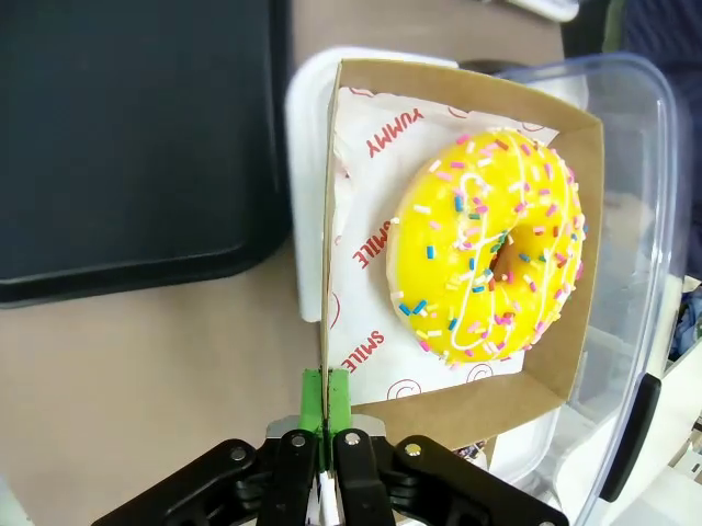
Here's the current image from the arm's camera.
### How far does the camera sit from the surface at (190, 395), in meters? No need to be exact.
0.27m

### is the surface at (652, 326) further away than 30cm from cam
nope

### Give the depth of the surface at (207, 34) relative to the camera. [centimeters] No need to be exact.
21cm

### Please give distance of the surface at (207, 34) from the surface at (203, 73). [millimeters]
28mm

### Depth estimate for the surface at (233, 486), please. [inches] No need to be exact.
3in

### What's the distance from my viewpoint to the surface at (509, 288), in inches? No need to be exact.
5in

